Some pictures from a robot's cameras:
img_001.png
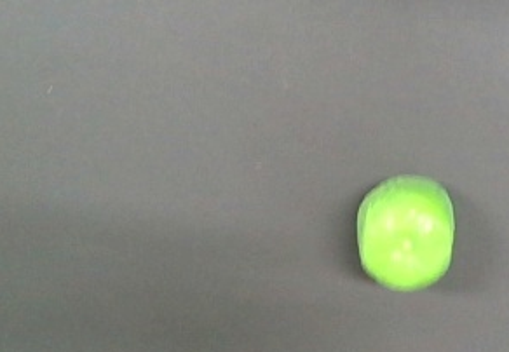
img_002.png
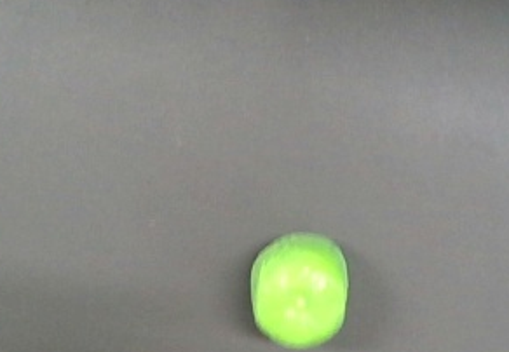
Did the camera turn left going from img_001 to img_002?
No.
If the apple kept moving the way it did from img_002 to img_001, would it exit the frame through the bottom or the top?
The top.
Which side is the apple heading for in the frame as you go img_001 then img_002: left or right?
Left.
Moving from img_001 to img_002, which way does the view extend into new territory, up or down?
Up.
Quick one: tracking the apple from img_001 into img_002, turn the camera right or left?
Left.
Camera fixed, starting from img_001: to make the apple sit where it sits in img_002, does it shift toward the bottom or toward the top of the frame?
Toward the bottom.
